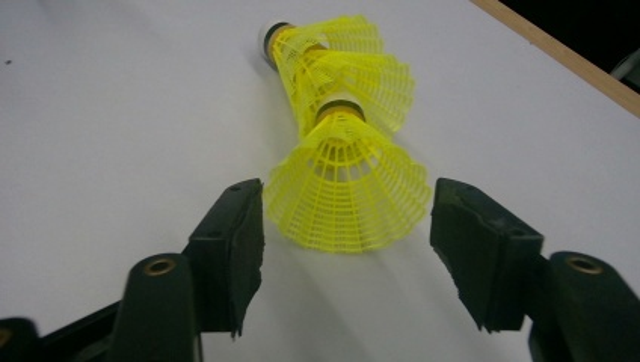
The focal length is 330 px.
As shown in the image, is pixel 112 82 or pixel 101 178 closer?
pixel 101 178

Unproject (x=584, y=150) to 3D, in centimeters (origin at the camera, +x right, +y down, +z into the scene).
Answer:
(19.3, -2.3, 23.5)

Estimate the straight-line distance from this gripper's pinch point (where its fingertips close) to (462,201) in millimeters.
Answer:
40

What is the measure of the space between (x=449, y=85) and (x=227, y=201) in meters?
0.22

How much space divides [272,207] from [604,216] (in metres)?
0.20

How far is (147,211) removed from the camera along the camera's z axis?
0.480 feet

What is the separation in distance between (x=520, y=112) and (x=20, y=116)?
312mm

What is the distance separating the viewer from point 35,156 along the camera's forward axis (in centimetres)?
15.0

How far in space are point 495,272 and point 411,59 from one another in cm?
22.2

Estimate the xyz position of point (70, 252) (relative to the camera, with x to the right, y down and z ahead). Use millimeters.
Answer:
(-100, 28, 131)

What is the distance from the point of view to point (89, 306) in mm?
122

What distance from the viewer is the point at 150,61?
0.655 ft

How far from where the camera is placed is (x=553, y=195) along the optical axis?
20.3 cm

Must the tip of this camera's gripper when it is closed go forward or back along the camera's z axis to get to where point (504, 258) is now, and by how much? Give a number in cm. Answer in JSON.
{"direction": "back", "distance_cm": 4.3}

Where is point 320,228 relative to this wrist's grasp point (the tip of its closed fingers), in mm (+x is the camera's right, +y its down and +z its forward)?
(-8, 13, 40)

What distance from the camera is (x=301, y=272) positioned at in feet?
0.48

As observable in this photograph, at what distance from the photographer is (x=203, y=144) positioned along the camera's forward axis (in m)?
0.17

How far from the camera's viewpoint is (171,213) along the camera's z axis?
0.486ft

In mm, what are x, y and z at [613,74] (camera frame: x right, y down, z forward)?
(1124, -410, 1240)

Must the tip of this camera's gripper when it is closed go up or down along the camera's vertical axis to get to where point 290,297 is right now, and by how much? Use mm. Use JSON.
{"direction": "down", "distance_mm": 41}

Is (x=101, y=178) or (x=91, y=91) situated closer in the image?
(x=101, y=178)

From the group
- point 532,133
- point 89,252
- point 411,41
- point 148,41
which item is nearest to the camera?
point 89,252

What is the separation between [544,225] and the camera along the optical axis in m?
0.19

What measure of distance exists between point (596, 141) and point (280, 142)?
239 millimetres

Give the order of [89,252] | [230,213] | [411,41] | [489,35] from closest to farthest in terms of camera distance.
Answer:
[230,213], [89,252], [411,41], [489,35]

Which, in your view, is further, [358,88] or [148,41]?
[148,41]

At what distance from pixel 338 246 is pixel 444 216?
7.0 cm
